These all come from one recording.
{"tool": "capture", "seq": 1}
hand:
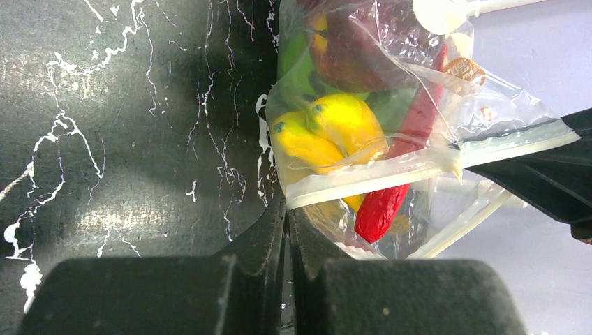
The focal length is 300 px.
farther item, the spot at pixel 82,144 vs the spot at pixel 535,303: The spot at pixel 535,303
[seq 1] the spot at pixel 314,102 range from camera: 16.8 cm
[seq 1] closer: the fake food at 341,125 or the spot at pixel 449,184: The fake food at 341,125
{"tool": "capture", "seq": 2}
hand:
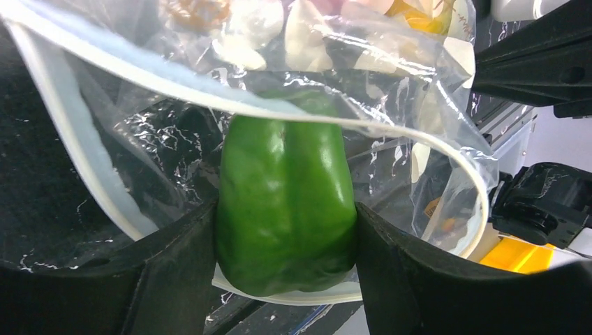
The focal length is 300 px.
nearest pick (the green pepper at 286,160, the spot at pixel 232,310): The green pepper at 286,160
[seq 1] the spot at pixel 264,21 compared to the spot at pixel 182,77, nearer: The spot at pixel 182,77
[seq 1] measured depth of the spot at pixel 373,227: 25.5 cm
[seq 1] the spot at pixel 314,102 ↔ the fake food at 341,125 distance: 2.1 cm
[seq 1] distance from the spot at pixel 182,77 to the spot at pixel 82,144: 7.7 cm
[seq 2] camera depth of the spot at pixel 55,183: 14.9 cm
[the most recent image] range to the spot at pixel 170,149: 17.9 cm
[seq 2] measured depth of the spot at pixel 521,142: 58.2 cm
